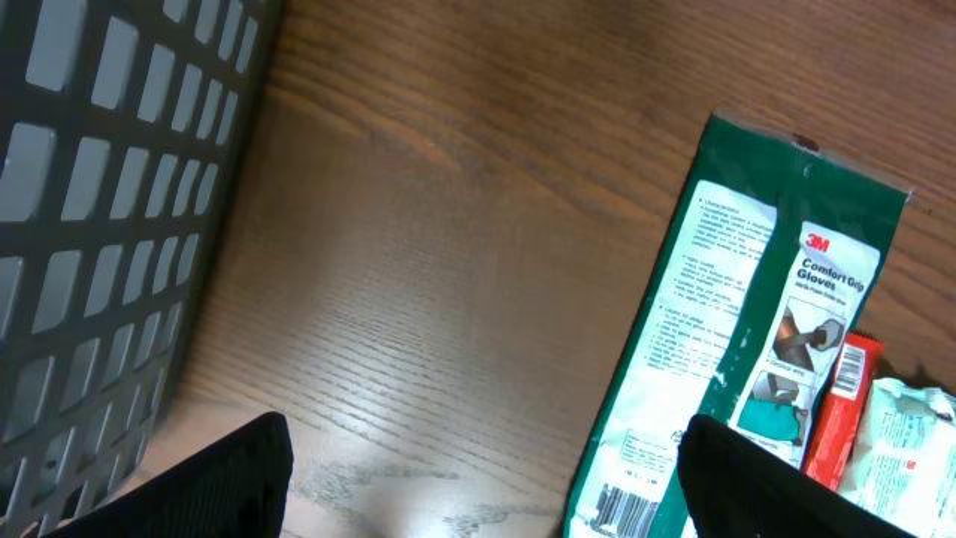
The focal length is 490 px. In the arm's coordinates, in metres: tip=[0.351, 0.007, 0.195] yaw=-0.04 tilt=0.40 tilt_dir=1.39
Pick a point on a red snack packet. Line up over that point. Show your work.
Red snack packet: pixel (844, 401)
Going straight down, the gripper lands at: (459, 302)
Error right in the picture: about 0.242 m
Error up in the picture: about -0.059 m
Picture right, in the arm's axes = (cos(yaw), sin(yaw)) = (cos(-0.04), sin(-0.04)) = (0.999, -0.040)
Picture up, in the arm's axes = (-sin(yaw), cos(yaw)) = (0.040, 0.999)
Move = error right * picture right + error up * picture up = 0.242 * (0.999, -0.040) + (-0.059) * (0.040, 0.999) = (0.239, -0.069) m
Target = tip + move = (0.351, 0.007) + (0.239, -0.069) = (0.590, -0.062) m
Length of the move = sqrt(0.239^2 + (-0.069)^2) = 0.249 m
Lined up before the move (within 0.02 m)? 0.249 >= 0.02, so no
